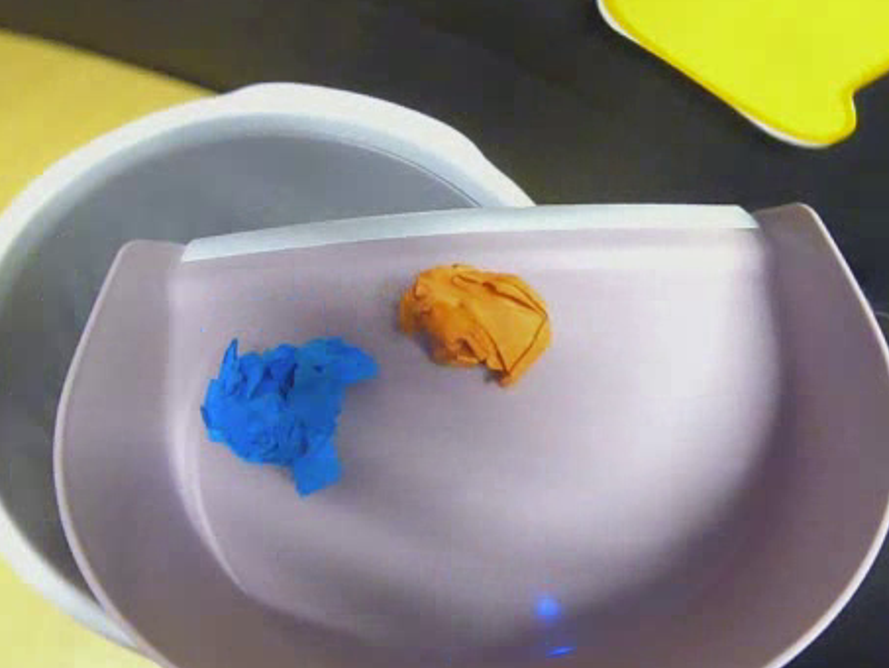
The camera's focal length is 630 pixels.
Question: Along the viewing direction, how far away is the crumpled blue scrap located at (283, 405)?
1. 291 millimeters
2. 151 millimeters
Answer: 2

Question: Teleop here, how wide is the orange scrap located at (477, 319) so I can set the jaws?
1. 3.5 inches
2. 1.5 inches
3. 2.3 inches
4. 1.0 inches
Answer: 2

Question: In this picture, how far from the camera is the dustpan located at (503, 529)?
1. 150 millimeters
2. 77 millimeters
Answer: 1

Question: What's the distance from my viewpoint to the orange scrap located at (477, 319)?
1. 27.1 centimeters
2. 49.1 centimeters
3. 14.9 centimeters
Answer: 3

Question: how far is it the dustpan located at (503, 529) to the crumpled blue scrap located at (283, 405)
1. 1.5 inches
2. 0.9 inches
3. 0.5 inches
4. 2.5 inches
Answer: 4

